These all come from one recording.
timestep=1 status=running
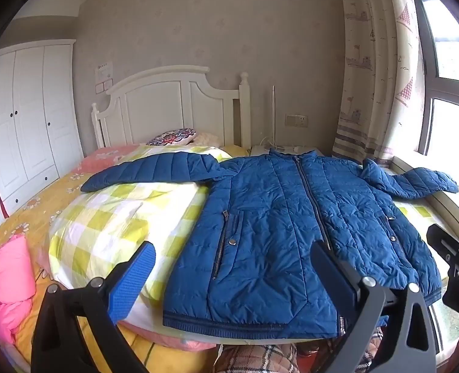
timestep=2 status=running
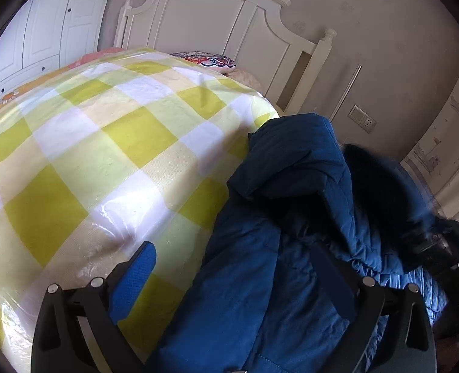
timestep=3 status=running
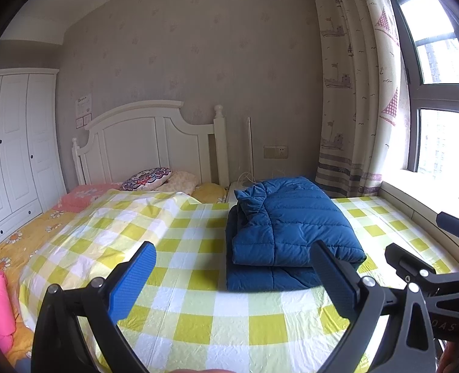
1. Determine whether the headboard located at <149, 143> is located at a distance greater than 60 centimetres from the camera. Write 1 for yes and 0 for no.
1
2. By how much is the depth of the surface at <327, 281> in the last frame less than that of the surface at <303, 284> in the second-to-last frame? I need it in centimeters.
5.5 centimetres.
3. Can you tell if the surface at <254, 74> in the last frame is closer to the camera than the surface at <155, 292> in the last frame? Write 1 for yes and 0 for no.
0
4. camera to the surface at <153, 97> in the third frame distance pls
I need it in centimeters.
Around 129.1 centimetres.
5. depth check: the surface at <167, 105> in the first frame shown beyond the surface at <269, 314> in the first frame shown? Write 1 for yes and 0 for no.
1
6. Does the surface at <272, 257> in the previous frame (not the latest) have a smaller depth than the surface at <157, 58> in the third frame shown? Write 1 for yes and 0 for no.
1
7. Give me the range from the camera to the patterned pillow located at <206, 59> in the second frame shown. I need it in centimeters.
Around 67.6 centimetres.
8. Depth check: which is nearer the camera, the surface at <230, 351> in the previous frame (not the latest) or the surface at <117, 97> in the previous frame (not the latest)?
The surface at <230, 351> in the previous frame (not the latest).
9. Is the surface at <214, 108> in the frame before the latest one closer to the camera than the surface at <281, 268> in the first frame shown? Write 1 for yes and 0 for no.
1
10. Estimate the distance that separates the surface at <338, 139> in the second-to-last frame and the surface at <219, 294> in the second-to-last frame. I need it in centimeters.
Around 113.6 centimetres.
